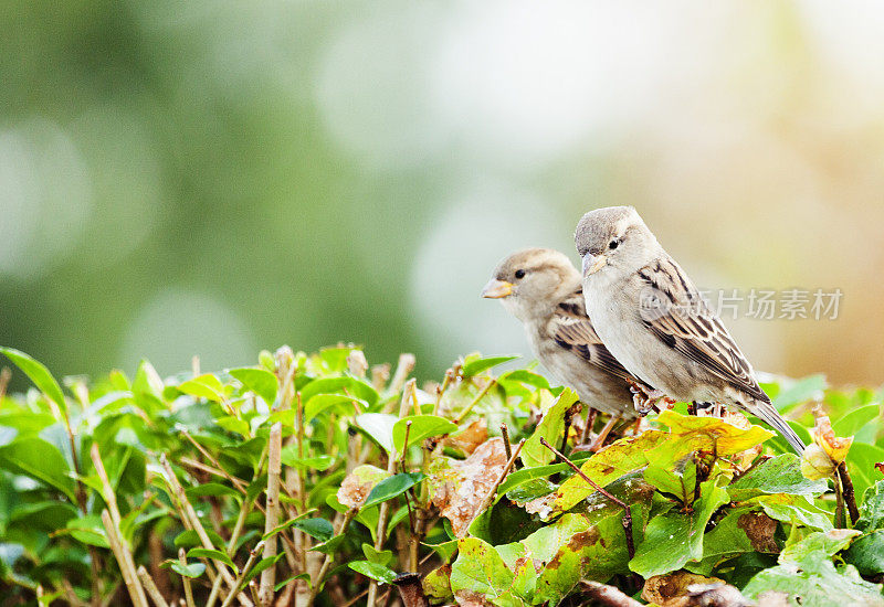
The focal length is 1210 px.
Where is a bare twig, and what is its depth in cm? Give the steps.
Position in the image: (603, 493)
Edge pixels: (542, 437), (634, 555)
Span in the image = √((634 - 542)² + (555 - 437)²) = 150 px
Real span ≈ 5.5 cm
Depth = focal length × real span / span in the image = 1210 × 5.5 / 150 = 44.4 cm
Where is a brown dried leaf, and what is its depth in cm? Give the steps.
Position in the image: (466, 483)
Edge pixels: (443, 515), (498, 438)
Span in the image = √((498 - 443)² + (515 - 438)²) = 95 px
Real span ≈ 3.9 cm
Depth = focal length × real span / span in the image = 1210 × 3.9 / 95 = 49.7 cm
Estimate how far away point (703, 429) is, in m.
0.426
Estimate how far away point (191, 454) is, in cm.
62.0
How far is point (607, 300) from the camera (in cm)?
63.1
